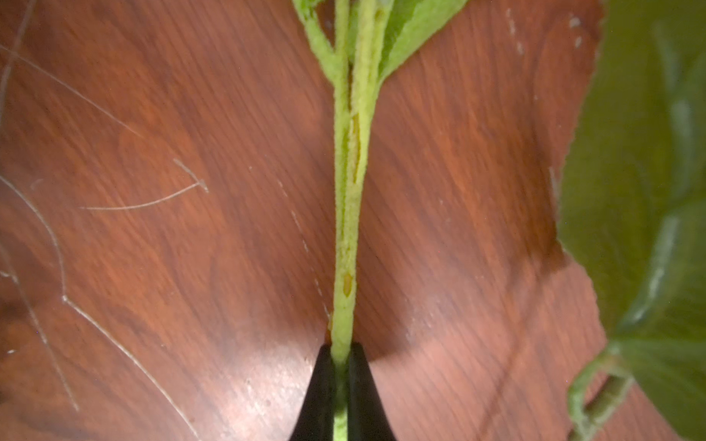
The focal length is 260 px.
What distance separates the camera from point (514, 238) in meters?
0.097

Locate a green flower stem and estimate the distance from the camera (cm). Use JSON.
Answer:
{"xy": [348, 227], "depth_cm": 7.9}

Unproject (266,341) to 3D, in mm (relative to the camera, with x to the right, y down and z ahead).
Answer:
(-34, 44, 99)

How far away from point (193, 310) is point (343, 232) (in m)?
0.065

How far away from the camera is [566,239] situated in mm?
90

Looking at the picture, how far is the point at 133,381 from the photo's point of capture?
0.319ft

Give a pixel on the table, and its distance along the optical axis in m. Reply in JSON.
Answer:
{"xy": [147, 266], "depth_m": 0.090}

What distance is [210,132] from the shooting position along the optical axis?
84 millimetres

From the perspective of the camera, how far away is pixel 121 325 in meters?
0.093

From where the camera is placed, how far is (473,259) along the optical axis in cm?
9.8

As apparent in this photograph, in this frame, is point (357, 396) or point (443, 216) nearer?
point (357, 396)

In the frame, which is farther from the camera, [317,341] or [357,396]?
[317,341]

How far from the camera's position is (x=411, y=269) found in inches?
3.84

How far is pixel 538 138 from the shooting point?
90 millimetres

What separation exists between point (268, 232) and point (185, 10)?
0.232 ft

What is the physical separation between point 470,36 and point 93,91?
12.4 cm

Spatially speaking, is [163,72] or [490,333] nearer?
[163,72]

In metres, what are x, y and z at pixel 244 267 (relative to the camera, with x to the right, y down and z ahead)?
(-0.040, 0.016, 0.093)

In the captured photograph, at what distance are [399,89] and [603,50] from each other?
65mm
